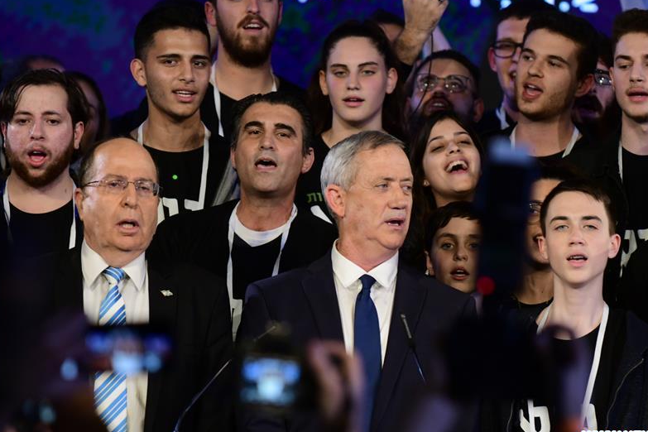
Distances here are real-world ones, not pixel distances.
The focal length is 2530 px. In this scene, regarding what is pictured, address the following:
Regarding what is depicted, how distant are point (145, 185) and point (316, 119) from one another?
2697 mm

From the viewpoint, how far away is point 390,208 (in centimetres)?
805

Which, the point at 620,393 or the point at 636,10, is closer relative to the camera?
the point at 620,393

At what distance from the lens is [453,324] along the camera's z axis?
11.7 feet

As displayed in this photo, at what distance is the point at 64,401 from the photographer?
374cm

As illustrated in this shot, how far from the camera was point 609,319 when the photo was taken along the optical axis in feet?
26.5

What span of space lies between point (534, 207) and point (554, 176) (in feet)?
0.82

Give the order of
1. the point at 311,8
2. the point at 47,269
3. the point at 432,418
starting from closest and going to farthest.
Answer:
the point at 432,418 → the point at 47,269 → the point at 311,8

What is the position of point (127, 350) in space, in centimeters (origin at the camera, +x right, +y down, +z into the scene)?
(-30, 21, 387)

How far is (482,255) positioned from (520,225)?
0.07 meters

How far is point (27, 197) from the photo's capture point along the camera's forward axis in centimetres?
926

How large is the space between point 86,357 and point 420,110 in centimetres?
784

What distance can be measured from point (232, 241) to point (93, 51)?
4.43 m

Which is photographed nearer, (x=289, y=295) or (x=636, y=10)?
(x=289, y=295)

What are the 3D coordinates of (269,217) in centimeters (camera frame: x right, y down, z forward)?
(-20, 0, 919)

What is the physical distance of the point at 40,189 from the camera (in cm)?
928

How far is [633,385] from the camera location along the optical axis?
308 inches

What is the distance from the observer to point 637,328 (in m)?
7.98

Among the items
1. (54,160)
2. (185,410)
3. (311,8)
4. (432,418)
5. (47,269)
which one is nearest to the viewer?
(432,418)

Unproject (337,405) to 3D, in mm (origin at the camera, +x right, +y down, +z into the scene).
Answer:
(20, 281, 3762)

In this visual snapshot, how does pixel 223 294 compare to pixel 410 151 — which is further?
pixel 410 151

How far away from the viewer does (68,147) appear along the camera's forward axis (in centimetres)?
944

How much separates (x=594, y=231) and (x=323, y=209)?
190 centimetres
